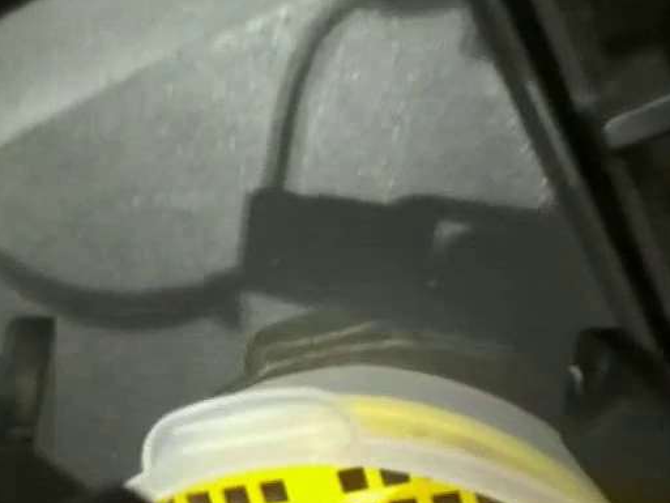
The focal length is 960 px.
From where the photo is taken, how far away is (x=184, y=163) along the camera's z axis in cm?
26.9

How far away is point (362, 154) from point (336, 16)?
0.121ft

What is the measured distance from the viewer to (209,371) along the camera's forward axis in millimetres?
281

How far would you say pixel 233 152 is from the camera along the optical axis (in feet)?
0.876

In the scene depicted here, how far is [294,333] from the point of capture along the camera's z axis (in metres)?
0.275

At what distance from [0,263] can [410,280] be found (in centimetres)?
12.3

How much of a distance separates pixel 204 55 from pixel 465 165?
76mm

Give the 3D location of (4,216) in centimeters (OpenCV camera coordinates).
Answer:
(-10.0, -1.1, 28.0)

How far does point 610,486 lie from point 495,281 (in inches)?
4.40

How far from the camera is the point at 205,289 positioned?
276 millimetres

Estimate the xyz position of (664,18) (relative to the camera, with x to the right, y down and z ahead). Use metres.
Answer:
(0.086, -0.063, 0.281)

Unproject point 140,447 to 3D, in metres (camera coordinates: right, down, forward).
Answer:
(-0.059, 0.060, 0.288)

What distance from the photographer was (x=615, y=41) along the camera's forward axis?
0.271 metres

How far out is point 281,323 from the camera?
0.902 ft

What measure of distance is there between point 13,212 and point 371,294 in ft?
0.358

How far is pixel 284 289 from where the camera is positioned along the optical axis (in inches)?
10.74

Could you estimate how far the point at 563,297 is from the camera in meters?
0.265

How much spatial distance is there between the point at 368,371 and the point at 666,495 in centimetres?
13.1
